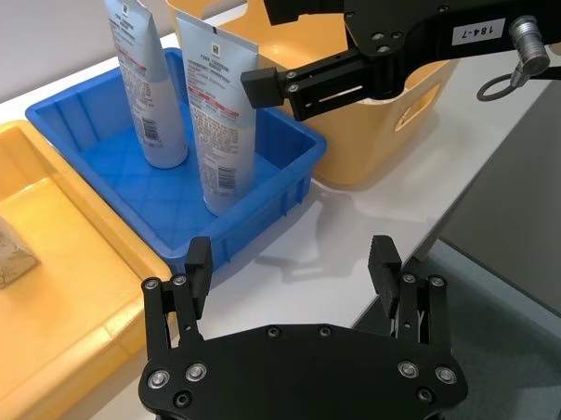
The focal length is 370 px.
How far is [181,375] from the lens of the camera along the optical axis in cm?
11.0

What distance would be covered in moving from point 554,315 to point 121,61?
1.424 meters

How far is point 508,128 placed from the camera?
0.506 m

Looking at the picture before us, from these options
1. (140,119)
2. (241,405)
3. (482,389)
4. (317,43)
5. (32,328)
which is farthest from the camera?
(482,389)

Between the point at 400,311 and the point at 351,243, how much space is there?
0.227 meters

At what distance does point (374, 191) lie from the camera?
1.371 ft

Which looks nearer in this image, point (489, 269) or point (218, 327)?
point (218, 327)

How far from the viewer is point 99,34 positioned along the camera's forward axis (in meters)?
0.515

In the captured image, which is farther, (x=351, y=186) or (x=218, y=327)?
(x=351, y=186)

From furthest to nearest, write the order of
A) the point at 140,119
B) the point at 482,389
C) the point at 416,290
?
the point at 482,389, the point at 140,119, the point at 416,290

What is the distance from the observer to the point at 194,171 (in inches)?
16.01

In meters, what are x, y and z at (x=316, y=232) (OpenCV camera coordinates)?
(0.036, 0.023, 0.372)

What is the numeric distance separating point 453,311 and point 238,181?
117.1cm

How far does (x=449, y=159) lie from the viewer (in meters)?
0.461

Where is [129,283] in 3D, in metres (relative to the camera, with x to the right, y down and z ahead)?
(-0.133, 0.065, 0.320)

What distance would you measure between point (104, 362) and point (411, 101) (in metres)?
0.341

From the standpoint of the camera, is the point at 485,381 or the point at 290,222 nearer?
the point at 290,222

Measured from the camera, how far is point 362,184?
0.422 metres

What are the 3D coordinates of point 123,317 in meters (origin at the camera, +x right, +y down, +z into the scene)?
(-0.100, 0.069, 0.232)

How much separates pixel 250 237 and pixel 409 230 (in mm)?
170

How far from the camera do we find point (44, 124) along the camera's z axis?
0.336m

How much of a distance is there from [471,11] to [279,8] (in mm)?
111

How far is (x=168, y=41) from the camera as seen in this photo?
572 mm
